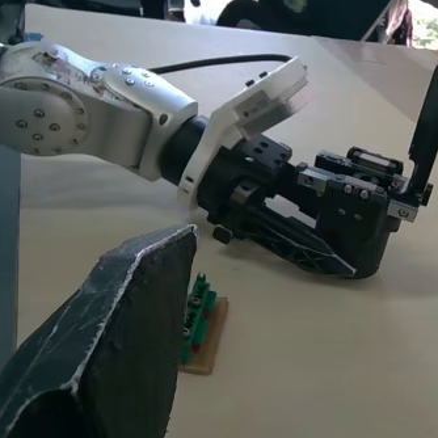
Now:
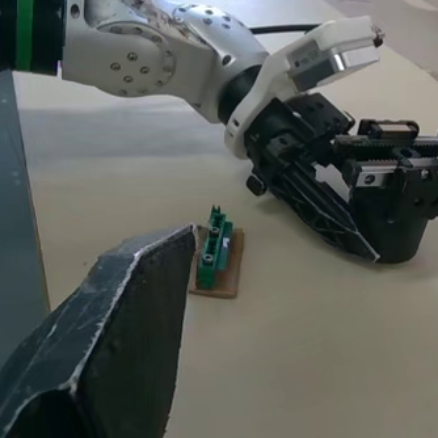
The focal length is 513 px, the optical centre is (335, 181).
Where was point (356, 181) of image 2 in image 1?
moved
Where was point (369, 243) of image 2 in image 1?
moved
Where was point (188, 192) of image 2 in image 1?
hidden
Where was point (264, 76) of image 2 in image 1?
moved
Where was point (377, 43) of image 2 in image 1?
moved
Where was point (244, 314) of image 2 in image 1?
[215, 391]
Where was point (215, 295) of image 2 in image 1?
[193, 371]
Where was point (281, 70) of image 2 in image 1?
moved
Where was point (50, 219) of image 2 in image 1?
[32, 275]
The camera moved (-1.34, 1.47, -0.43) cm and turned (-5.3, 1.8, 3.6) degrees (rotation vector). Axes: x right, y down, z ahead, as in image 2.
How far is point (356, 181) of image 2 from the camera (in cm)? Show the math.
Match in image 1: it moved, so can't triangulate
Estimated depth ≈ 26.4 cm
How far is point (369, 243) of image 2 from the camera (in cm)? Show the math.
Match in image 1: it moved, so can't triangulate
Estimated depth ≈ 28.7 cm
